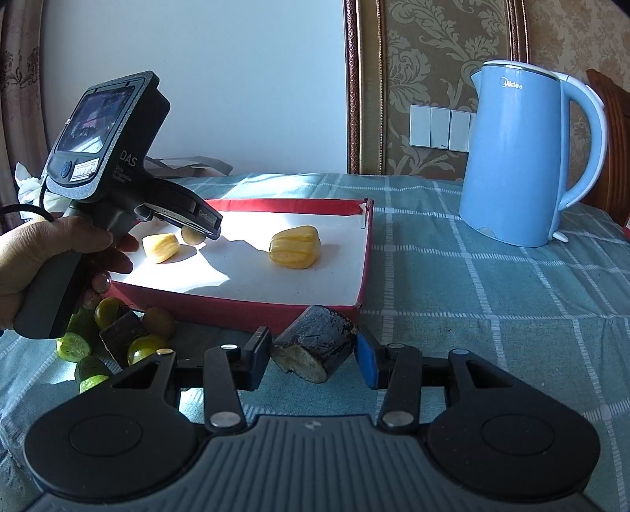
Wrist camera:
Tell me which of the surface at (166,372) and the surface at (472,455) is more distant from the lens.
The surface at (166,372).
Tell me which of the surface at (289,129) and the surface at (124,314) is more distant from the lens.
The surface at (289,129).
Tell me which of the surface at (164,390) and the surface at (82,145) is more distant from the lens.
The surface at (82,145).
How far off is the surface at (240,206) from whoever took this picture, in mm?
369mm.
What's the straight distance from the surface at (472,455) over to the surface at (164,390), in mm?
73mm.
